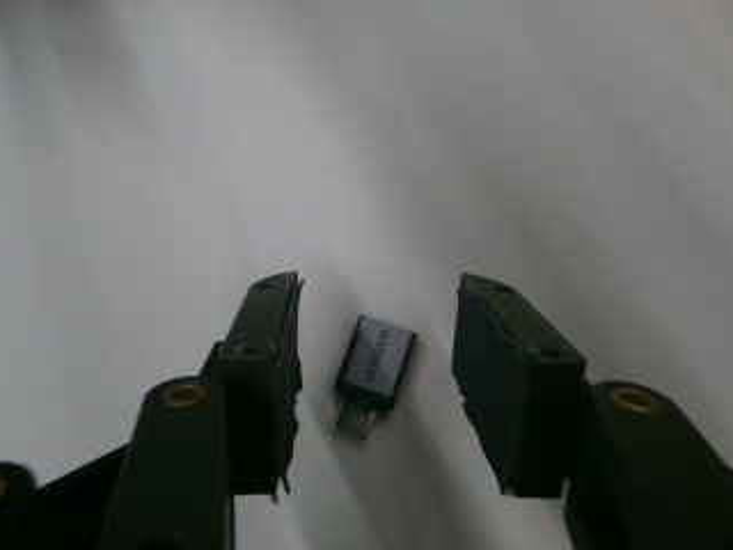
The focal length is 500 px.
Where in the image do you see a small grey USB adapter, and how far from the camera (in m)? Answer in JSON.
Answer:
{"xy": [372, 358], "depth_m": 0.115}

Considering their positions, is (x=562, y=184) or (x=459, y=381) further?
(x=562, y=184)

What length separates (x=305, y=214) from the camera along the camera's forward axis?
136mm

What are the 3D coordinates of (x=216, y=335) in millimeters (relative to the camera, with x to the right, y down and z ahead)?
(-38, 15, 124)

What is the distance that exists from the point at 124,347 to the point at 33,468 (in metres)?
0.035

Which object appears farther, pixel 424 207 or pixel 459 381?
pixel 424 207

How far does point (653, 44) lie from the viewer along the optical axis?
15.6 cm

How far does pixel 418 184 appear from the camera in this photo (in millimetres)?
139

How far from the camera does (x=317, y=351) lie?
0.402 feet

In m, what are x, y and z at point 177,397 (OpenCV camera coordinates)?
(-0.025, 0.016, 0.065)

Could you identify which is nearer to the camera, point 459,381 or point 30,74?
point 459,381

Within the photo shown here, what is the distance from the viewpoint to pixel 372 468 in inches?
4.44

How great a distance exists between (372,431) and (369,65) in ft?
0.356

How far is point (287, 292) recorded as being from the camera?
8.8 centimetres

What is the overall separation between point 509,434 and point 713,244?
0.096 metres

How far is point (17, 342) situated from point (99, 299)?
0.024 m

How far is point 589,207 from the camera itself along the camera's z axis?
0.447ft

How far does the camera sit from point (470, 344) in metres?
0.088
